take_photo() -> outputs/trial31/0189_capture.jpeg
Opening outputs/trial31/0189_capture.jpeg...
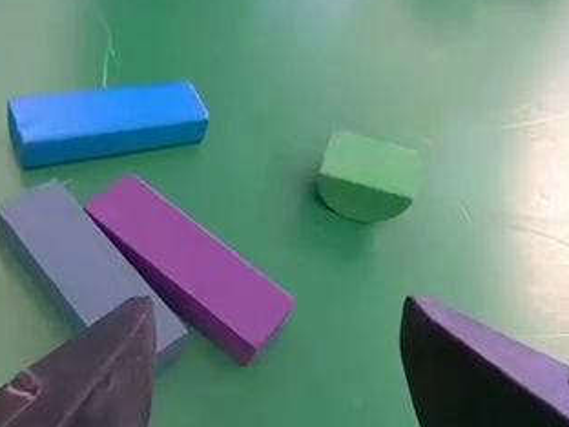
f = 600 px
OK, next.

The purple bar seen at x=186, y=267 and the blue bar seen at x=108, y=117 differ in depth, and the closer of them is the purple bar.
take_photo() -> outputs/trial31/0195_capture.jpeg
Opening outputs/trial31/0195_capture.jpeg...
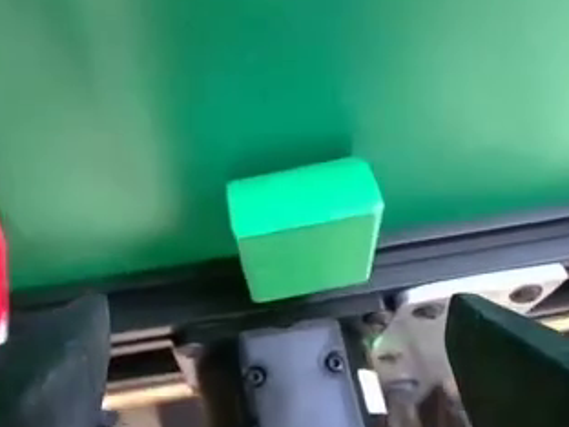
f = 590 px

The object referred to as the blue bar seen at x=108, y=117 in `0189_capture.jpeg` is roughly 7.7 cm long.
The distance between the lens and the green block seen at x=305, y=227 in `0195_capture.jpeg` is 13.8 cm.
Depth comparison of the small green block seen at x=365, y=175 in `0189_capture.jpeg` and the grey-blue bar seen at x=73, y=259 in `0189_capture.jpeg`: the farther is the small green block.
